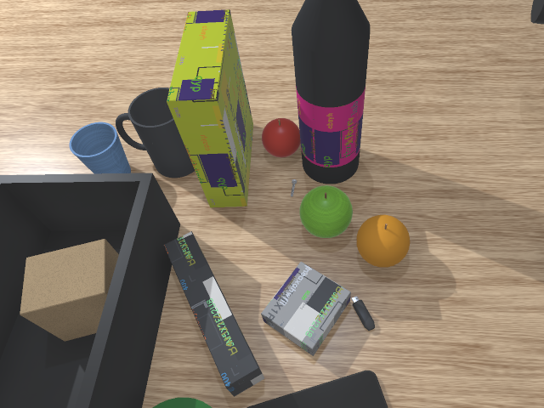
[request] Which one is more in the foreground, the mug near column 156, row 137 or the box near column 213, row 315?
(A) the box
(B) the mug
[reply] A
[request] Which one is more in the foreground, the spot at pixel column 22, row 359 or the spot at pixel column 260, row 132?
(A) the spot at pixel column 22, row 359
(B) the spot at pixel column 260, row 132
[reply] A
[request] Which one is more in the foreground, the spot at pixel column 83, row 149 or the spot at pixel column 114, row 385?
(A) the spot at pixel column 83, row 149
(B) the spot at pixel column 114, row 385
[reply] B
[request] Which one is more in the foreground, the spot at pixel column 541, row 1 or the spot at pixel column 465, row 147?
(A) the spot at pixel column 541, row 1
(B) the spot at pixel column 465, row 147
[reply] A
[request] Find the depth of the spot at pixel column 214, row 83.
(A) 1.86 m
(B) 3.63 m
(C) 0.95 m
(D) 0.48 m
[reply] D
